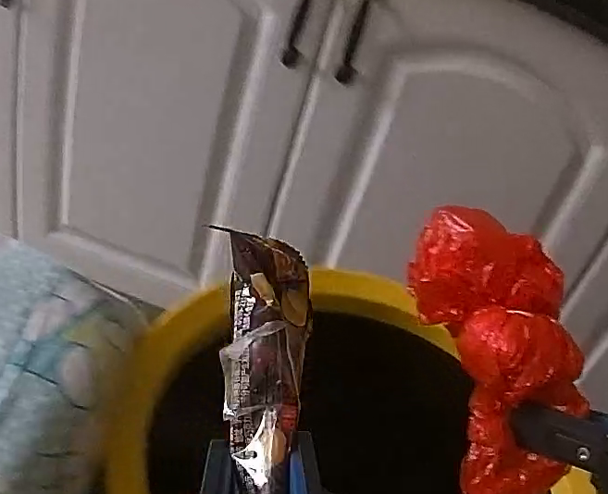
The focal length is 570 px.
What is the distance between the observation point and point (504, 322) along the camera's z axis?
210 millimetres

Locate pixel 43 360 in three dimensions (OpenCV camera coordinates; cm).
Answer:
(-9.8, 4.1, 19.5)

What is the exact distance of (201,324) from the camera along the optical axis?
0.303 metres

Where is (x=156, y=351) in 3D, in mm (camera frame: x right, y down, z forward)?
(-73, 52, 274)

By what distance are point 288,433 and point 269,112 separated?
0.578 m

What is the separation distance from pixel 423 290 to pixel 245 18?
0.474 metres

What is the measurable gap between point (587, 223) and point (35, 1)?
2.418 feet

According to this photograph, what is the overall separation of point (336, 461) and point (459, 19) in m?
0.447

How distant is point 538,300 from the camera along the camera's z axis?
0.722ft

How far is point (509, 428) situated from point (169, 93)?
0.588m

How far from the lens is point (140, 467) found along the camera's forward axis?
223 mm

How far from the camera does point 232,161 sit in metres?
0.704

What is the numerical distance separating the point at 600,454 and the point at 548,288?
0.262 feet

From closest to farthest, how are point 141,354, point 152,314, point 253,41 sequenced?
point 141,354 < point 253,41 < point 152,314

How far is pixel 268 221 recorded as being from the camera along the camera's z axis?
739 mm

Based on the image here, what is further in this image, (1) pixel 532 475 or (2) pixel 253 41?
(2) pixel 253 41

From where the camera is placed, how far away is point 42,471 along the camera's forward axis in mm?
164

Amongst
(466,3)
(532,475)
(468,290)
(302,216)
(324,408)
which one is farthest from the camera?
(302,216)

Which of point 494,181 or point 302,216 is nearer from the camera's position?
point 494,181

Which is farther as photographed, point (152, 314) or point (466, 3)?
point (152, 314)

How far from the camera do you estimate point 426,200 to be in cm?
67.0

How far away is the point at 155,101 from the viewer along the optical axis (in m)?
0.682

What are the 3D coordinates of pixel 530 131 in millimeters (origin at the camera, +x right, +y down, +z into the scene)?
(252, -133, 593)
